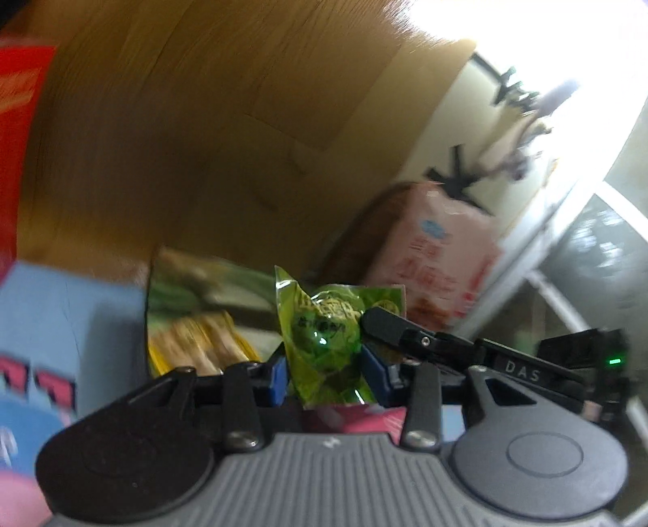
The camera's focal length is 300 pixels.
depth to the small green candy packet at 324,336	0.15 m
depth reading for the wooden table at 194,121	0.21 m
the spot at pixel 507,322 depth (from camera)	0.60 m
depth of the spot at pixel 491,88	0.31 m
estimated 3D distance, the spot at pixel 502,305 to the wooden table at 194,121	0.67 m
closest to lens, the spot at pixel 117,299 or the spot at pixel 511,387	the spot at pixel 511,387
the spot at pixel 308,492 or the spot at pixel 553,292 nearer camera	the spot at pixel 308,492
